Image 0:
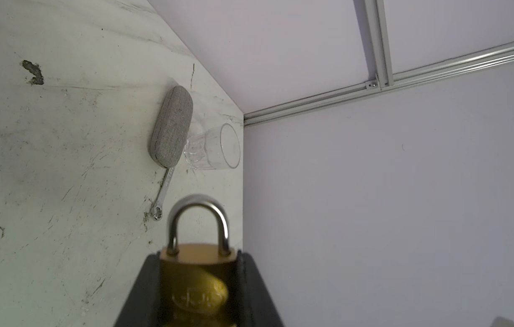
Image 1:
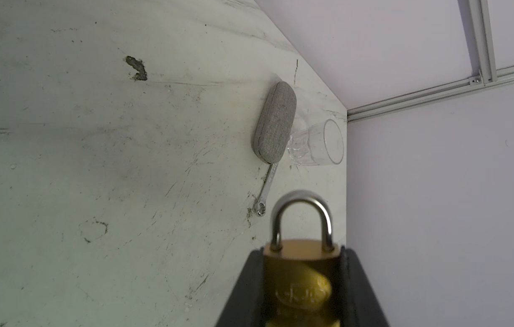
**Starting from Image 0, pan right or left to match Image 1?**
left

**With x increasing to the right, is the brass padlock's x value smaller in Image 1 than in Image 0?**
no

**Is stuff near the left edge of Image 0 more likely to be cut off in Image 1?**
no

